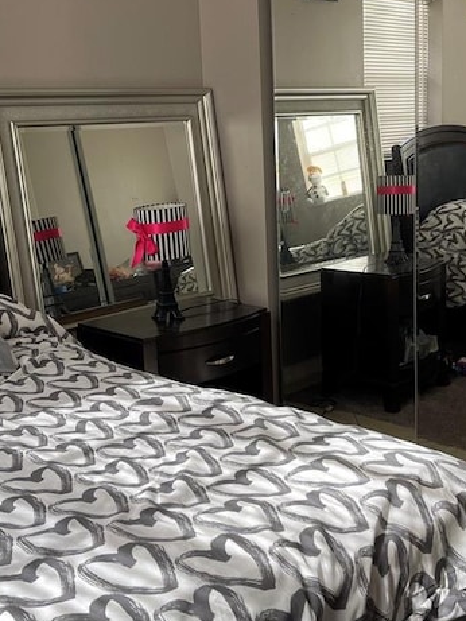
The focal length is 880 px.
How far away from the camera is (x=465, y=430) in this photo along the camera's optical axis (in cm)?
348

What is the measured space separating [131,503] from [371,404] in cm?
227

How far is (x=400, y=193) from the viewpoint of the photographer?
3.53m

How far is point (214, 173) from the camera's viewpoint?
158 inches

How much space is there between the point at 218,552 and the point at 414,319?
2.23 metres

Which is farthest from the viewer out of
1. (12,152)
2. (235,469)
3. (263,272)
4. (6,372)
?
(263,272)

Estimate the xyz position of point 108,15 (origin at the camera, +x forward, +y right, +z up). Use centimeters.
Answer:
(368, -53, 125)

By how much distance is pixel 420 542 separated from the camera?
167cm

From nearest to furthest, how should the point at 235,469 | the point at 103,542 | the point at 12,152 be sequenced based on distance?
1. the point at 103,542
2. the point at 235,469
3. the point at 12,152

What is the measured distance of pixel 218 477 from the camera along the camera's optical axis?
1.81 meters

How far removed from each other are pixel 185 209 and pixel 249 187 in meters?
0.42

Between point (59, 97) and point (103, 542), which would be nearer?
point (103, 542)

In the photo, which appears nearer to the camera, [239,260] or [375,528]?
[375,528]

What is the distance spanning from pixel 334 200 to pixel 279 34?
2.50ft

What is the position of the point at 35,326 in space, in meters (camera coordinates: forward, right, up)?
(3.02, -0.67, -0.05)

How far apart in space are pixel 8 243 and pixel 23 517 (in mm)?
1895

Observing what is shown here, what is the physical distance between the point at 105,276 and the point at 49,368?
105cm

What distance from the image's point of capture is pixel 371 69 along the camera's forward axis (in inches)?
139

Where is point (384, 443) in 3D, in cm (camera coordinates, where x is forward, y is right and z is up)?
(195, 33, -29)

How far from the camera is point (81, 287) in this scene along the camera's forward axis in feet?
11.9

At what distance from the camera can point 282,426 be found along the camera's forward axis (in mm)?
2076

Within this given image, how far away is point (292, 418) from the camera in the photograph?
212 cm

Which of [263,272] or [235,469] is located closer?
[235,469]
